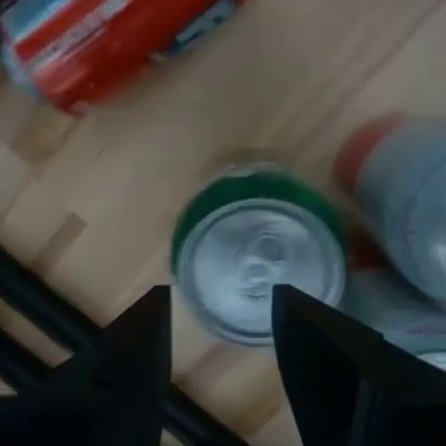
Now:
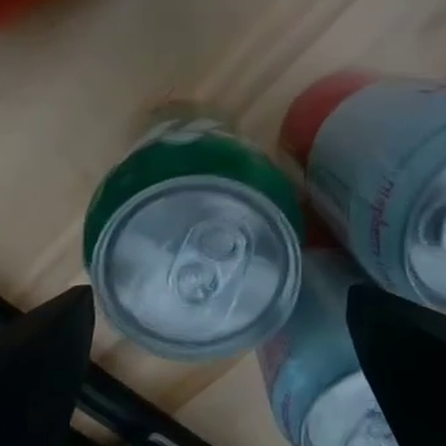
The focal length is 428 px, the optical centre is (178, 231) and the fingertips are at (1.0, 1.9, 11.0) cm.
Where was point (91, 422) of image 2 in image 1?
[175, 445]
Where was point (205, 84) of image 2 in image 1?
[266, 134]
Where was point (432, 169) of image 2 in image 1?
[445, 186]
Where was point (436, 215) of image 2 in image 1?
out of view
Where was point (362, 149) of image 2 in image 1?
[394, 176]
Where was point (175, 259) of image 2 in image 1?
[241, 262]
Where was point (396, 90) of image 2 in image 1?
[424, 127]
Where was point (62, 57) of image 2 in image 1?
[149, 120]
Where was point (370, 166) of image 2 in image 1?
[396, 187]
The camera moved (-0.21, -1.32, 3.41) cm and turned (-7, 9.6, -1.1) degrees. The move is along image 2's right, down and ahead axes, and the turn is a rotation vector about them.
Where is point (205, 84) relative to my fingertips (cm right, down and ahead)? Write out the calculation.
In image 1: (266, 134)
Lens distortion: small
With the camera's turn undone = (266, 134) rotated by (7, -9.6, 1.1) degrees = (197, 81)
Parallax in x = 197 - 205 = -8 px, too small to triangulate
Depth: about 20.2 cm
Right of the camera = (x - centre x) * depth / focal length = (205 - 178) * 20.2 / 428 = 1.3 cm
Down from the camera = (y - centre y) * depth / focal length = (84 - 231) * 20.2 / 428 = -6.9 cm
Offset = (right, down, depth) - fingertips = (1.3, -6.9, 20.2) - (1.0, 1.9, 11.0) = (0.3, -8.8, 9.2) cm
Would the fingertips close on that exact spot? no
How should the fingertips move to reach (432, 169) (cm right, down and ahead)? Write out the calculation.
In image 1: (445, 186)
Lens distortion: small
With the camera's turn undone = (445, 186) rotated by (7, -9.6, 1.1) degrees = (359, 142)
Parallax in x = 359 - 432 = -73 px
Pixels from centre = 359 - 178 = 181 px
Depth = (focal length * move right - pixels from centre * move ahead) / parallax = (428 * (-0.21) - 181 * 3.41) / (-73) = (-89.88 - 617.21) / (-73) = -707.09 / (-73) = 9.7 cm
Right of the camera = (x - centre x) * depth / focal length = (432 - 178) * 9.7 / 428 = 5.8 cm
Down from the camera = (y - centre y) * depth / focal length = (169 - 231) * 9.7 / 428 = -1.4 cm
Offset = (right, down, depth) - fingertips = (5.8, -1.4, 9.7) - (1.0, 1.9, 11.0) = (4.8, -3.3, -1.3) cm
Would the fingertips close on that exact spot? no
